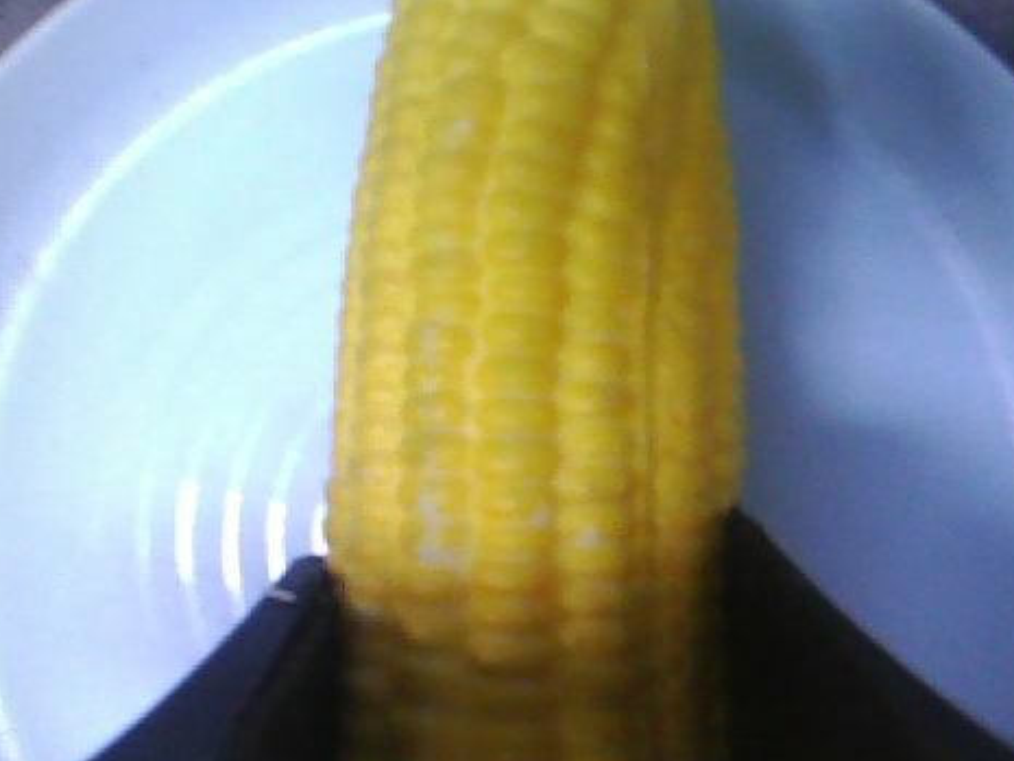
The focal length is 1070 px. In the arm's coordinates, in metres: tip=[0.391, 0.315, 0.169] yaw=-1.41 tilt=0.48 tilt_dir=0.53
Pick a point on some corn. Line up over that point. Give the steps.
Corn: pixel (539, 406)
Where the gripper would land: (544, 633)
Error right in the picture ~ 0.003 m
Error up in the picture ~ 0.024 m
Picture right, in the arm's axes = (cos(yaw), sin(yaw)) = (cos(-1.41), sin(-1.41)) = (0.160, -0.987)
Picture up, in the arm's axes = (-sin(yaw), cos(yaw)) = (0.987, 0.160)
Move = error right * picture right + error up * picture up = 0.003 * (0.160, -0.987) + 0.024 * (0.987, 0.160) = (0.024, 0.001) m
Goal = tip + move = (0.391, 0.315) + (0.024, 0.001) = (0.415, 0.316) m
Length of the move = sqrt(0.024**2 + 0.001**2) = 0.024 m
Already lined up (within 0.02 m)? 0.024 >= 0.02, so no
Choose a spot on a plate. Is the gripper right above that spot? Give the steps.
Plate: pixel (83, 321)
Where the gripper would land: (544, 633)
Error right in the picture ~ -0.077 m
Error up in the picture ~ 0.040 m
Picture right, in the arm's axes = (cos(yaw), sin(yaw)) = (cos(-1.41), sin(-1.41)) = (0.160, -0.987)
Picture up, in the arm's axes = (-sin(yaw), cos(yaw)) = (0.987, 0.160)
Move = error right * picture right + error up * picture up = -0.077 * (0.160, -0.987) + 0.040 * (0.987, 0.160) = (0.027, 0.082) m
Goal = tip + move = (0.391, 0.315) + (0.027, 0.082) = (0.418, 0.397) m
Length of the move = sqrt(0.027**2 + 0.082**2) = 0.086 m
Lined up (within 0.02 m)? 0.086 >= 0.02, so no
